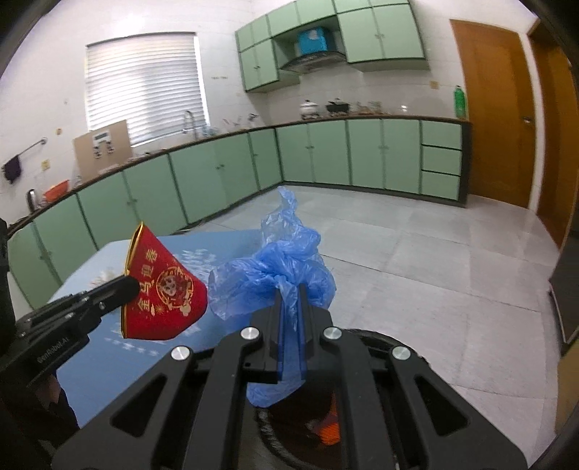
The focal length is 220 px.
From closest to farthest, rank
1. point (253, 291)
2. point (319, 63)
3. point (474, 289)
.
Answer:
point (253, 291) → point (474, 289) → point (319, 63)

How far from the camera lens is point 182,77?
5.888ft

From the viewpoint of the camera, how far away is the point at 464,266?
0.919m

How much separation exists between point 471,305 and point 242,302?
103.0 centimetres

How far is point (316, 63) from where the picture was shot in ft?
6.239

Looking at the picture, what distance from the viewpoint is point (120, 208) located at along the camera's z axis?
4.352 ft

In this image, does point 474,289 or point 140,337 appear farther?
point 474,289

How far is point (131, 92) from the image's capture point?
1.426m

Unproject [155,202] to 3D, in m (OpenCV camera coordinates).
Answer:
(-1.112, -0.282, 1.557)

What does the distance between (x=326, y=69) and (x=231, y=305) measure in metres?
2.872

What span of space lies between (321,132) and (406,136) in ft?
2.814

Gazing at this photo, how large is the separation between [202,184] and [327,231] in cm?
119.0

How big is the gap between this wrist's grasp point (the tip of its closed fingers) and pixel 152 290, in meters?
0.122

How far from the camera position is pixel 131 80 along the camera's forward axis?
1364mm

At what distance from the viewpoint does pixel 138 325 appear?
0.137 meters

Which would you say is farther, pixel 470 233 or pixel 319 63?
pixel 319 63

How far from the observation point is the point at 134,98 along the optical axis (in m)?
1.479

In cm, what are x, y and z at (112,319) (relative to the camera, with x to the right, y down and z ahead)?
(-31.3, 14.5, 27.3)

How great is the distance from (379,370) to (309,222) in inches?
63.24

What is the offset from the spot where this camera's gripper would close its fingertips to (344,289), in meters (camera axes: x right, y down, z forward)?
(0.244, 0.206, 0.853)

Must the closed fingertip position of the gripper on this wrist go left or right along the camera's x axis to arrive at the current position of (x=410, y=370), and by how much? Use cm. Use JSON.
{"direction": "right", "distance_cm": 3.9}

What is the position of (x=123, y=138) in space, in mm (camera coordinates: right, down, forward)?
(-1417, -829, 1336)

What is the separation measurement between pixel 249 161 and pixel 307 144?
647 mm

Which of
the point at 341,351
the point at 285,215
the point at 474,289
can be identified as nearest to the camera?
the point at 341,351

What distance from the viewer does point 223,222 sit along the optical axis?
6.267ft

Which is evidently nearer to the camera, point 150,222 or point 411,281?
point 411,281

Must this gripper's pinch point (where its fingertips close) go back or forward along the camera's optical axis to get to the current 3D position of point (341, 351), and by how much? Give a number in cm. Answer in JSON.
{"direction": "back", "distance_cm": 5.9}
